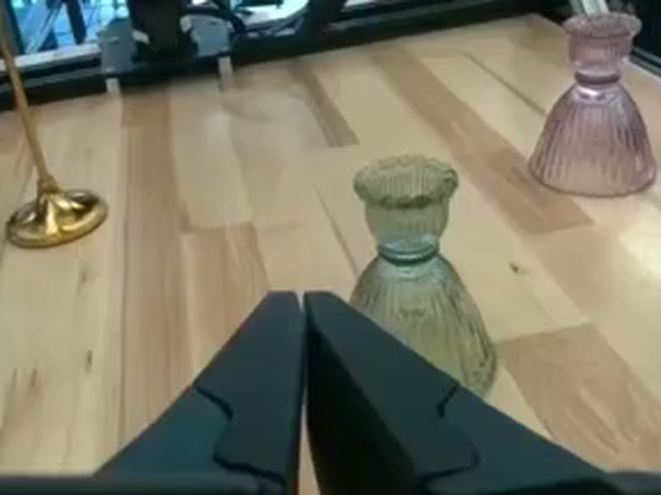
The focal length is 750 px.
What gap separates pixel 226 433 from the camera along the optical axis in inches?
2.56

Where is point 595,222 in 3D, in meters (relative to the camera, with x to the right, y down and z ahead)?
(0.148, -0.015, 0.444)

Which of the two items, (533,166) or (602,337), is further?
(533,166)

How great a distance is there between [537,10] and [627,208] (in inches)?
15.72

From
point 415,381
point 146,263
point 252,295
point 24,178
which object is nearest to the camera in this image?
point 415,381

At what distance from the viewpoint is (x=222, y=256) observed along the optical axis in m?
0.446

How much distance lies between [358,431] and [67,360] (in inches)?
13.03

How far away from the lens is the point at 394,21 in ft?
2.492

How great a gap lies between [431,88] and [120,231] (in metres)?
0.303

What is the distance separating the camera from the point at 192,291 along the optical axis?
0.418 metres

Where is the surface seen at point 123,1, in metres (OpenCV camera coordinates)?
(-0.215, -0.256, 0.739)

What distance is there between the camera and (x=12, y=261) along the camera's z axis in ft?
1.513

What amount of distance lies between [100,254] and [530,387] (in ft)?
0.877

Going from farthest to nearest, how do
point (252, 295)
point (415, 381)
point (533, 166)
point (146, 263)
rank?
point (533, 166) > point (146, 263) > point (252, 295) > point (415, 381)

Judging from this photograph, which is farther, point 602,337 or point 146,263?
point 146,263

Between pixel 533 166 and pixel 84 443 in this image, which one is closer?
pixel 84 443

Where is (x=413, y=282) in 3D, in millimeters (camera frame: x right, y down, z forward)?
(33, 14, 316)

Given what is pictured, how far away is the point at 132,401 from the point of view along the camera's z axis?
1.140 ft

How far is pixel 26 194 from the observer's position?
54.2 centimetres

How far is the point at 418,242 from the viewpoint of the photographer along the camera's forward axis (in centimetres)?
30.2

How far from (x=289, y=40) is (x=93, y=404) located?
0.496 meters

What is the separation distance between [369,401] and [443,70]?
2.071 feet

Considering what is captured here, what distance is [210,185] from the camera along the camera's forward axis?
0.525 m
